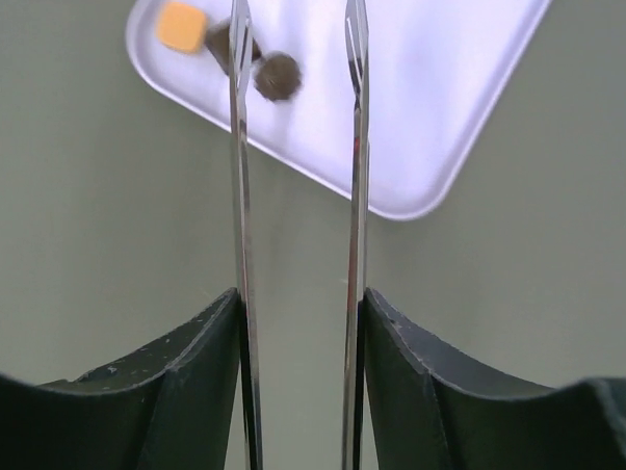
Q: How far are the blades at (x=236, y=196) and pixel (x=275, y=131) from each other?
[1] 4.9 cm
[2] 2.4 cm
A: 1
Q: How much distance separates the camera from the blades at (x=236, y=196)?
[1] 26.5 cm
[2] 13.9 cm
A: 1
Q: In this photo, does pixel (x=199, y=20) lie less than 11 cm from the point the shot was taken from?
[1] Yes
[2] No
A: 2
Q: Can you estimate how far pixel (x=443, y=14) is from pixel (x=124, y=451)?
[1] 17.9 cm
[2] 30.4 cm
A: 2
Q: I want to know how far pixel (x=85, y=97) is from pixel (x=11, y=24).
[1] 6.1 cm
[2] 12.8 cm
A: 1
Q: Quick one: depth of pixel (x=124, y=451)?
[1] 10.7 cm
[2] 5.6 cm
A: 2
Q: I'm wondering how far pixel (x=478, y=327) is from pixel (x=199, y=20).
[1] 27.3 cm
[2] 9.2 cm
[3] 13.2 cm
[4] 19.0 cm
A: 1
